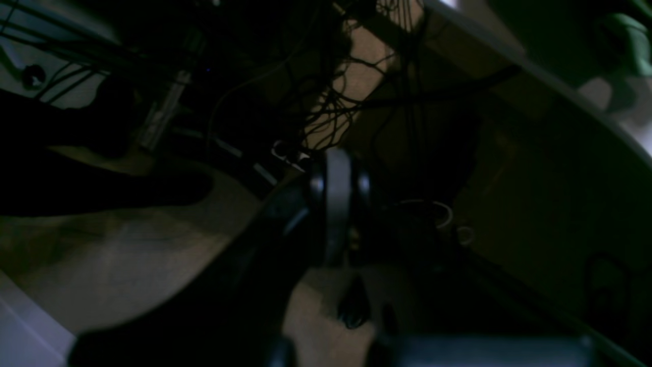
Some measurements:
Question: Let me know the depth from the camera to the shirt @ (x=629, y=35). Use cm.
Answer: approx. 13.2 centimetres

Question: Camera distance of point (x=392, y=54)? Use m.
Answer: approx. 0.852 metres

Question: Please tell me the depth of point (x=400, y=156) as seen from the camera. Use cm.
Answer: approx. 86.3 centimetres

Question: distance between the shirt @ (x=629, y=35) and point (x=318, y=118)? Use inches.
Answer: approx. 30.7 inches

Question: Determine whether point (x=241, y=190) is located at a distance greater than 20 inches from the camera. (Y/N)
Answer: Y

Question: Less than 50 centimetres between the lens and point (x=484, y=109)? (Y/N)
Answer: N

